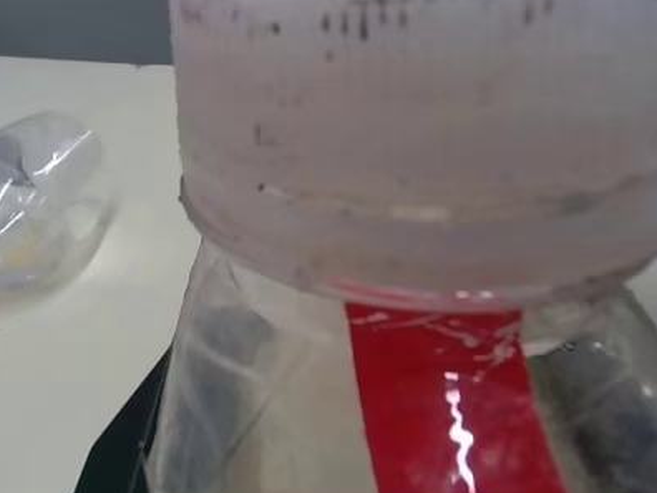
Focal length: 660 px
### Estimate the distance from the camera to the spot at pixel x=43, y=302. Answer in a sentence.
The z-distance from the camera to the spot at pixel x=43, y=302 is 0.298 m.

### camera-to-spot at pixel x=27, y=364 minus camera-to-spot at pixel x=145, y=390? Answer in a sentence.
From the viewpoint, the spot at pixel x=27, y=364 is farther than the spot at pixel x=145, y=390 by approximately 0.191 m.

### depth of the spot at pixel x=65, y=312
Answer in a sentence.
From the viewpoint of this photo, the spot at pixel x=65, y=312 is 0.293 m away.

